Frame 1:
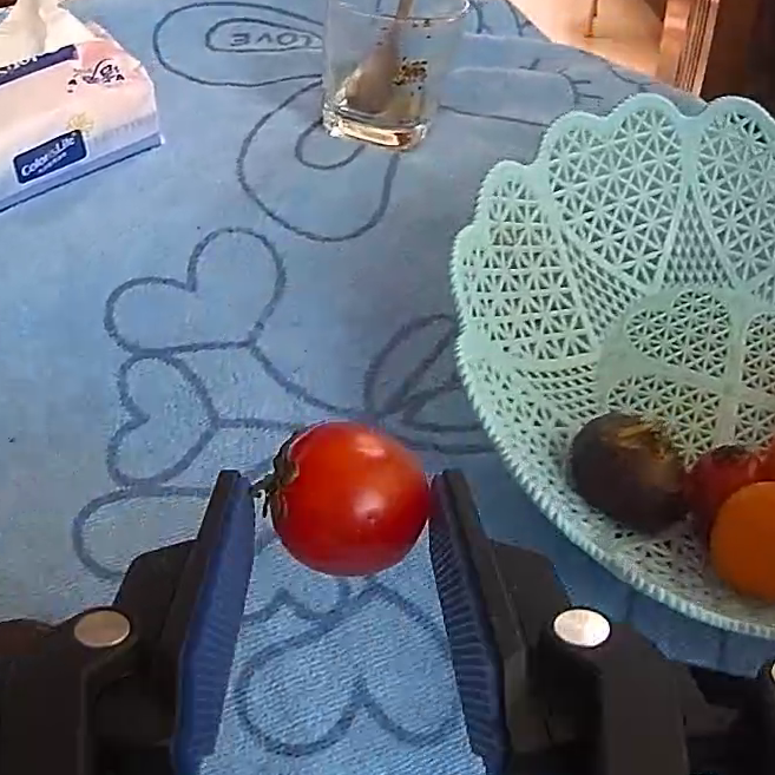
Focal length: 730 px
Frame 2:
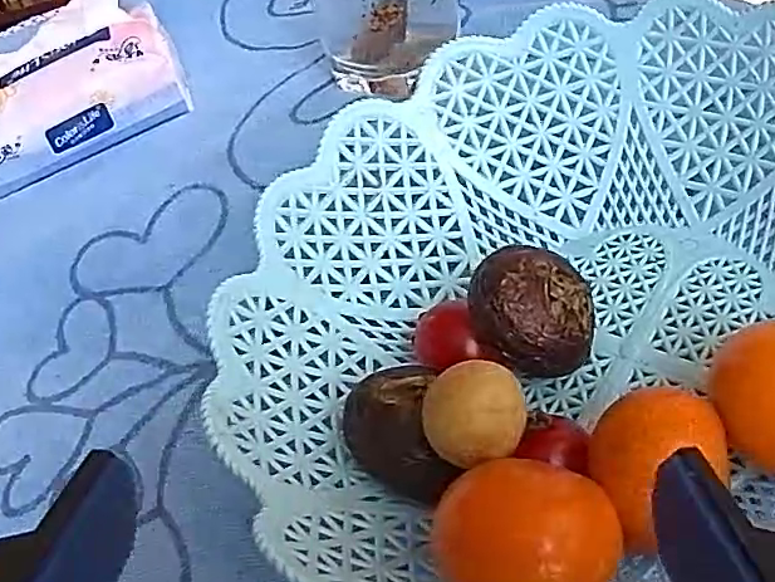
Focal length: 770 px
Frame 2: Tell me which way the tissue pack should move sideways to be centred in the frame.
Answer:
right
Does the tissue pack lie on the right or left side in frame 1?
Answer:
left
